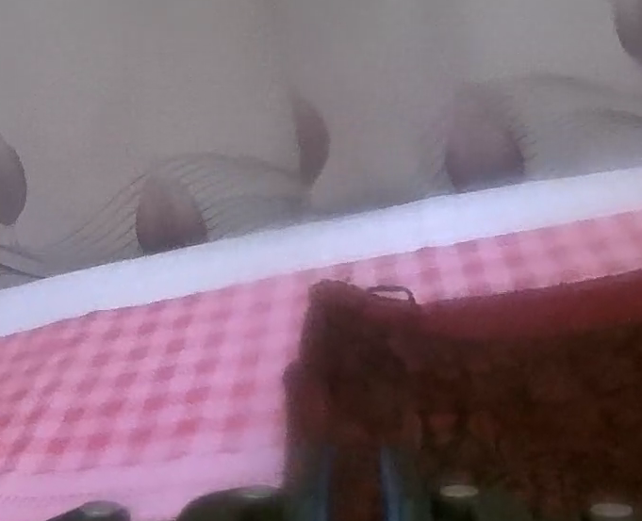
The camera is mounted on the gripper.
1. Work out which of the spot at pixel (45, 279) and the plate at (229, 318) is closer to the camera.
No plate in this image.
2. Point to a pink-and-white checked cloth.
(100, 407)
